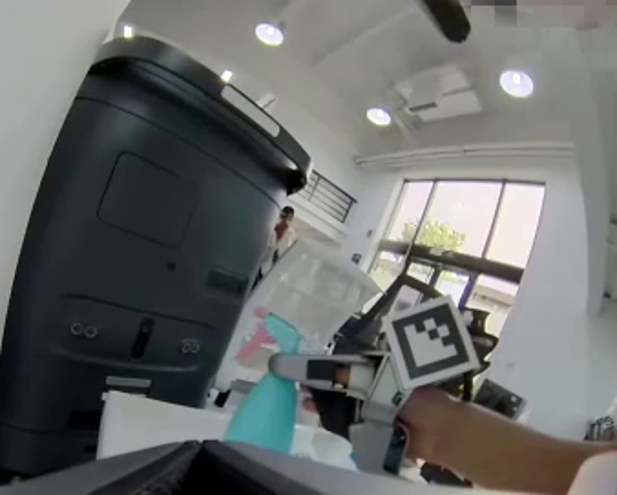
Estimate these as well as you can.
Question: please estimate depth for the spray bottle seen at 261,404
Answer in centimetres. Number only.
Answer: 25.8

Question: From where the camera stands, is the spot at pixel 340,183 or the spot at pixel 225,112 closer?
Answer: spot at pixel 225,112

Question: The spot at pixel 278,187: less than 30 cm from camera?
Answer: No.

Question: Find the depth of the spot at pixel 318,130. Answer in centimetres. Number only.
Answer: 638.6

